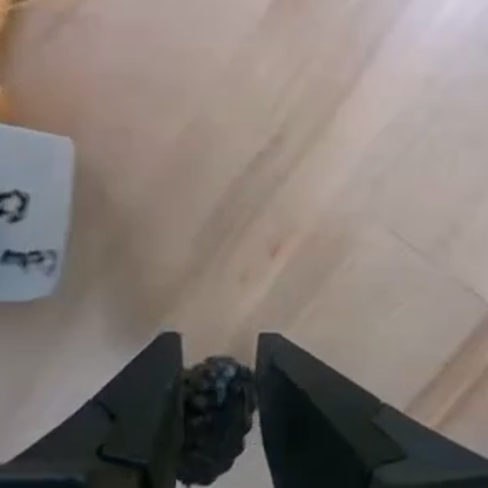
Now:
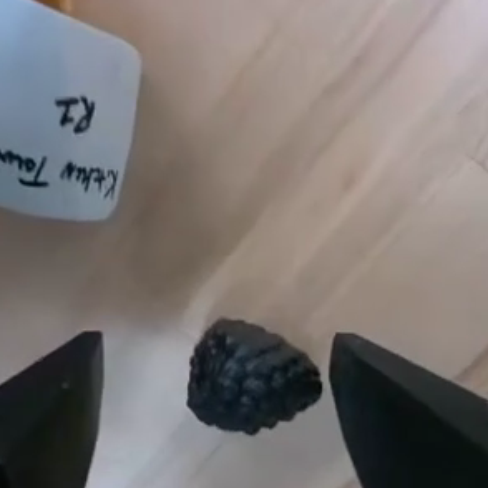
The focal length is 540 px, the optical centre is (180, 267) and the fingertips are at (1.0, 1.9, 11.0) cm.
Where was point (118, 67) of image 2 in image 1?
[51, 159]
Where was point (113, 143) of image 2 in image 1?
[50, 227]
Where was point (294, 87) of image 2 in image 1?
[219, 166]
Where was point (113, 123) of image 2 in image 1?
[48, 211]
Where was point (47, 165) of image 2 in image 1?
out of view
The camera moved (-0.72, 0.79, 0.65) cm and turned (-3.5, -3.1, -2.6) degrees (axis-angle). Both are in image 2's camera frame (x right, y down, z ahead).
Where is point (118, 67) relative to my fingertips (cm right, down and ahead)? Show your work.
In image 1: (51, 159)
Lens distortion: small
Without the rotation = (51, 159) rotated by (3.5, 3.1, 2.6) degrees = (86, 121)
Shift in y = 121 − 67 = 54 px
Pixels from centre = 121 − 267 = -146 px
Depth = (focal length × move down − pixels from centre × move ahead) / shift = (540 × 0.79 − (-146) × 0.65) / 54 = (426.6 − (-94.9)) / 54 = 521.5 / 54 = 9.7 cm
Right of the camera = (x − centre x) × depth / focal length = (118 − 180) × 9.7 / 540 = -1.1 cm
Down from the camera = (y − centre y) × depth / focal length = (67 − 267) × 9.7 / 540 = -3.6 cm
From the fingertips = (right, down, depth) − fingertips = (-1.1, -3.6, 9.7) − (1.0, 1.9, 11.0) = (-2.1, -5.5, -1.3) cm
Between the fingers? no
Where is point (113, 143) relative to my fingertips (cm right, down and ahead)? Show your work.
In image 1: (50, 227)
Lens distortion: small
Without the rotation = (50, 227) rotated by (3.5, 3.1, 2.6) degrees = (82, 189)
Shift in y = 189 − 143 = 46 px
Pixels from centre = 189 − 267 = -78 px
Depth = (focal length × move down − pixels from centre × move ahead) / shift = (540 × 0.79 − (-78) × 0.65) / 46 = (426.6 − (-50.7)) / 46 = 477.3 / 46 = 10.4 cm
Right of the camera = (x − centre x) × depth / focal length = (113 − 180) × 10.4 / 540 = -1.3 cm
Down from the camera = (y − centre y) × depth / focal length = (143 − 267) × 10.4 / 540 = -2.4 cm
From the fingertips = (right, down, depth) − fingertips = (-1.3, -2.4, 10.4) − (1.0, 1.9, 11.0) = (-2.3, -4.3, -0.6) cm
Between the fingers? no
